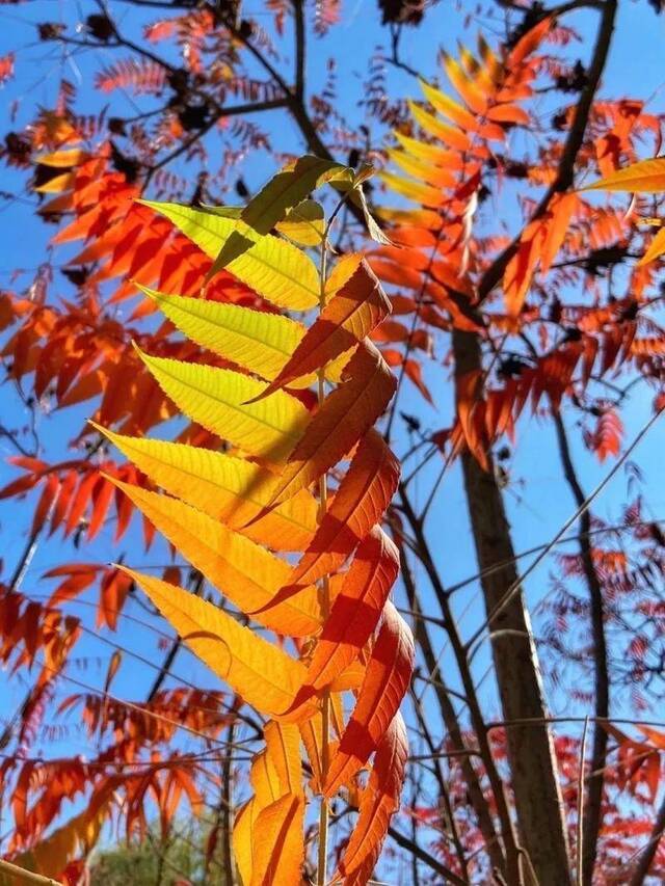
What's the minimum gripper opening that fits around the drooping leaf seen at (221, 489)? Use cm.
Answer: ~2.7cm
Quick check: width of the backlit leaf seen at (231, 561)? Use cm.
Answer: ~2.4cm
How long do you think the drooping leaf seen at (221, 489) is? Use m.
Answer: ~0.102m
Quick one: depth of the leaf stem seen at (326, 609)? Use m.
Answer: ~0.514m
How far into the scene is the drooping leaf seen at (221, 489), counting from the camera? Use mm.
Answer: ~496mm
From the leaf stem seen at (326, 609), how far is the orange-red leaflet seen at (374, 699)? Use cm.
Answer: ~6.1cm
